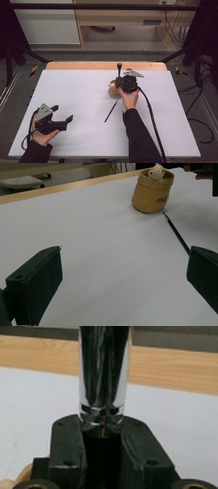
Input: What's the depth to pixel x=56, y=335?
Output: 150.4 centimeters.
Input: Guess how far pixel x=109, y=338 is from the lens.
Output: 8.1 centimeters.
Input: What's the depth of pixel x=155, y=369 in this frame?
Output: 34.3 centimeters.
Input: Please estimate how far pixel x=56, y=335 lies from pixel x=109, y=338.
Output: 148.3 centimeters.
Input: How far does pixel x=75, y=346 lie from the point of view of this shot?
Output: 39.4 centimeters.
